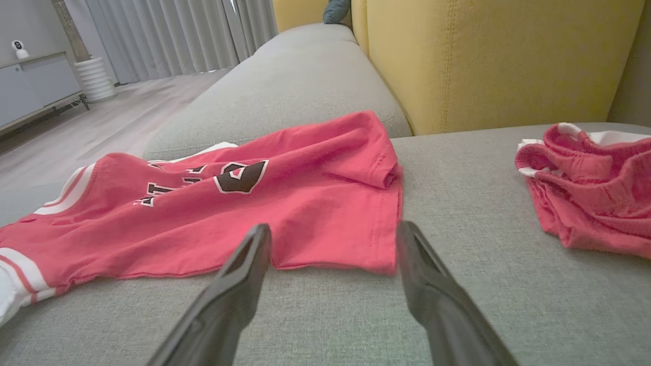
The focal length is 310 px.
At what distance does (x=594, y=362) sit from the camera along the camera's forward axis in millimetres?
136

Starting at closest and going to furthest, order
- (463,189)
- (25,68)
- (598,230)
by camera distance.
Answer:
(598,230)
(463,189)
(25,68)

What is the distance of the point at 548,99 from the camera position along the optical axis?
0.485m

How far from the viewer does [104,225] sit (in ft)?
0.835

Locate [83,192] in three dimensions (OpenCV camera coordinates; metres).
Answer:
(-0.243, 0.010, 0.311)

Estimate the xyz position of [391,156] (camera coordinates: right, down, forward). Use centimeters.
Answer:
(5.9, -2.3, 28.2)

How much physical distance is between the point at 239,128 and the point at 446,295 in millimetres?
598

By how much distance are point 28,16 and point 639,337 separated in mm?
3862

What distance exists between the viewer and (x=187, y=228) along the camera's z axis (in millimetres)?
255

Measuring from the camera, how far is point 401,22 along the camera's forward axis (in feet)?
2.275

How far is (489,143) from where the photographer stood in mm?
362

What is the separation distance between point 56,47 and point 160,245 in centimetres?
368.4

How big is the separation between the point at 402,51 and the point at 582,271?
611 millimetres

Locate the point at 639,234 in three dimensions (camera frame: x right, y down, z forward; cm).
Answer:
(19.0, 3.1, 17.8)

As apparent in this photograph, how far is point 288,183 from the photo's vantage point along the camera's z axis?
0.982 feet

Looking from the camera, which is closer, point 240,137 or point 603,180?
point 603,180

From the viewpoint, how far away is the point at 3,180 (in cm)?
158.8

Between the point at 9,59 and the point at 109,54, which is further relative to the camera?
the point at 109,54

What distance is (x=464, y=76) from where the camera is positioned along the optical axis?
490 mm

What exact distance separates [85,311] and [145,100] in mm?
3028

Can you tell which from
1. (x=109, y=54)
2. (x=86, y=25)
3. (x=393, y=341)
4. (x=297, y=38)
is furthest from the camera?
(x=109, y=54)

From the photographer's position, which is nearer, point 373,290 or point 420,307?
point 420,307

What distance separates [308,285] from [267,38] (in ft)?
12.393
